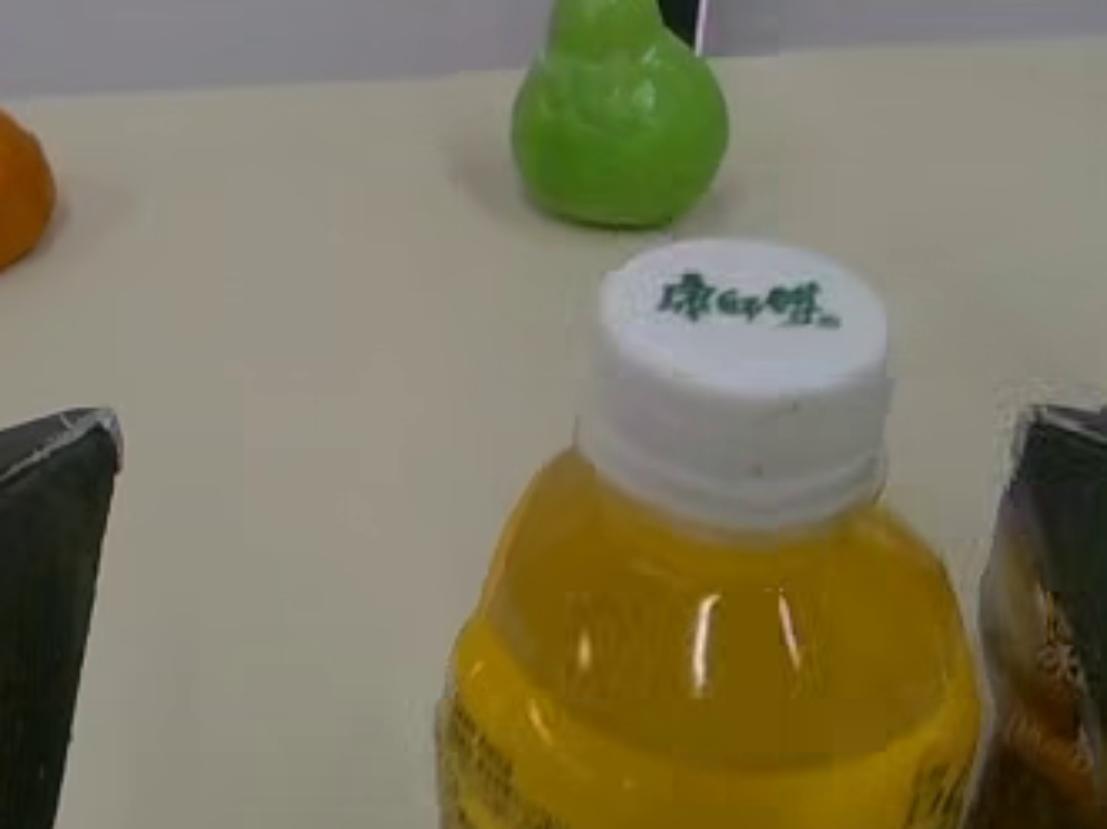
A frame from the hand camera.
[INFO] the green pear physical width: 7.0 cm.
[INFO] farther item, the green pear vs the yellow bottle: The green pear.
